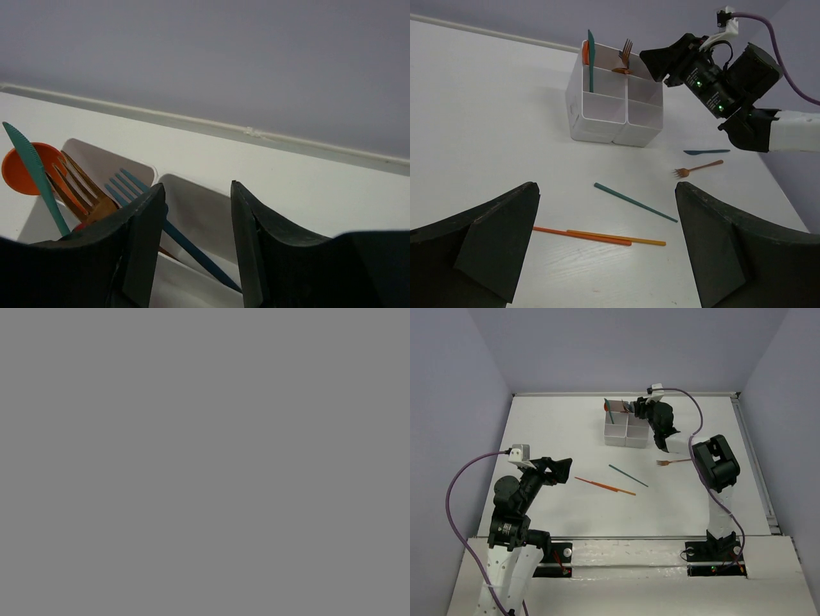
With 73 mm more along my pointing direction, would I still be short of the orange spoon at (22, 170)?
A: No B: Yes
A
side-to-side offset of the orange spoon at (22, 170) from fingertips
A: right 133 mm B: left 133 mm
B
